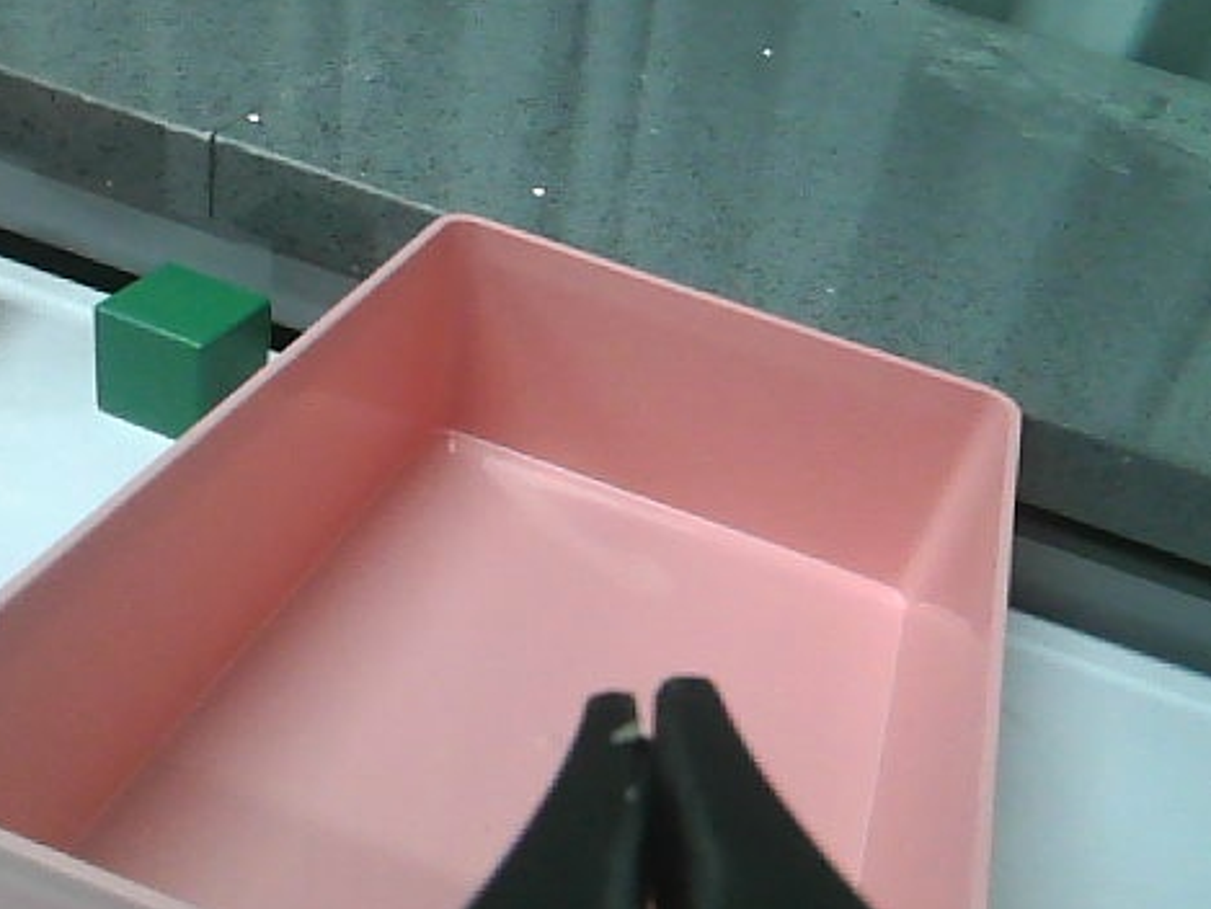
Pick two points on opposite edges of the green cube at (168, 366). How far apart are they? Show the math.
True size ≈ 6.6 cm
Endpoints: (148, 428), (200, 274)
Apparent size = √((200 − 148)² + (428 − 274)²) = 163 px
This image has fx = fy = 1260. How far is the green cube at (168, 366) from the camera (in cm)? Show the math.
Depth = focal length × true size ÷ apparent size = 1260 × 6.6 ÷ 163 = 51.0 cm
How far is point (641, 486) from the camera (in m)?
0.532
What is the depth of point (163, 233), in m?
0.552
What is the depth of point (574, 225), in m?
0.535
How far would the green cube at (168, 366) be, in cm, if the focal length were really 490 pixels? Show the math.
Depth = focal length × true size ÷ apparent size = 490 × 6.6 ÷ 163 = 19.8 cm
